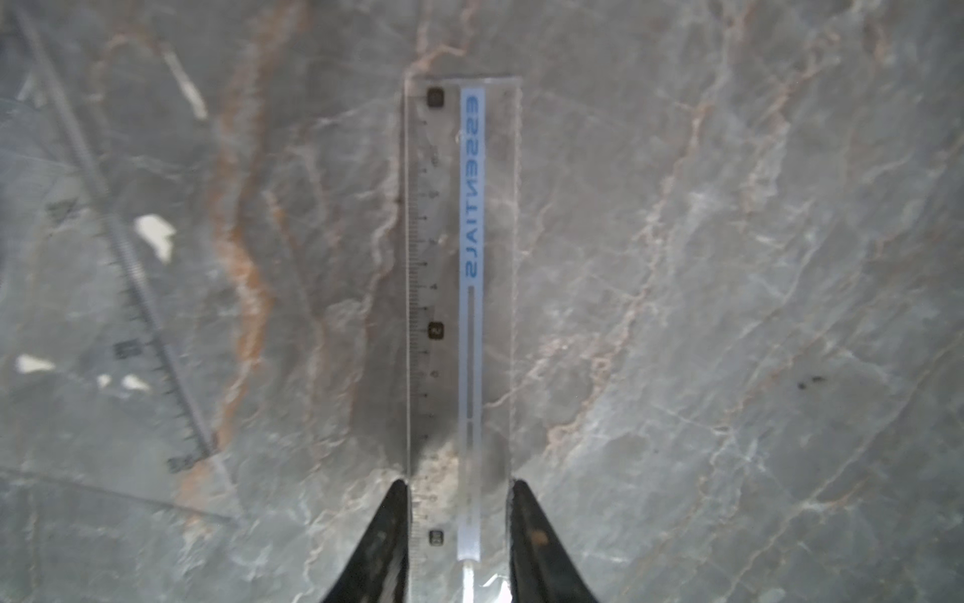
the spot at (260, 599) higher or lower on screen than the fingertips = Lower.
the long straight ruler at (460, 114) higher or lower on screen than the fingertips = Higher.
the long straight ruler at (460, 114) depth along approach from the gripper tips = 0.031 meters.
